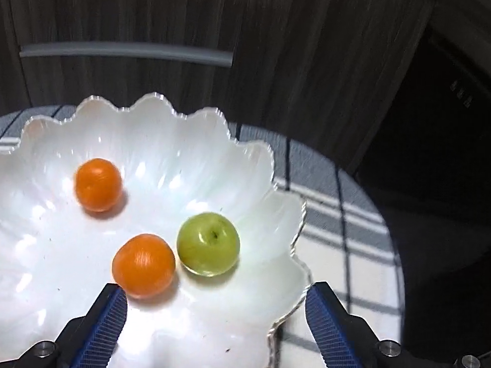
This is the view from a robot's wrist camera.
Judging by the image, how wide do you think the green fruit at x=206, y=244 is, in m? roughly 0.046 m
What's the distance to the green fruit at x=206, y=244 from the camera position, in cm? Close to 21.7 cm.
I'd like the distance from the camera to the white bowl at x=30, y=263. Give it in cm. Its depth is about 22.9 cm.
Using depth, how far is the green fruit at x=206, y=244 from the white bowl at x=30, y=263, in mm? About 157 mm, straight-line.
